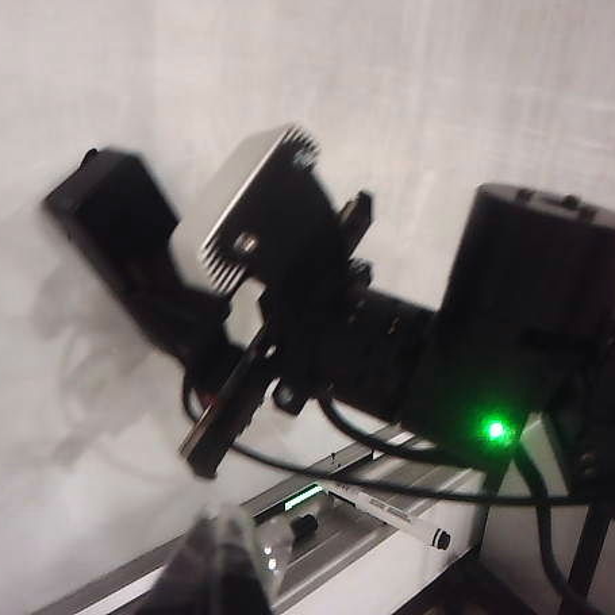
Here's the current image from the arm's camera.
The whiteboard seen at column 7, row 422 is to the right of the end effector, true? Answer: No.
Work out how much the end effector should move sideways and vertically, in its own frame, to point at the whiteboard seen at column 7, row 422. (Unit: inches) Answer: 5.5 inches to the left, 5.8 inches down.
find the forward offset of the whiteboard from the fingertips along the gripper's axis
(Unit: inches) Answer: Approximately 7.7 inches.
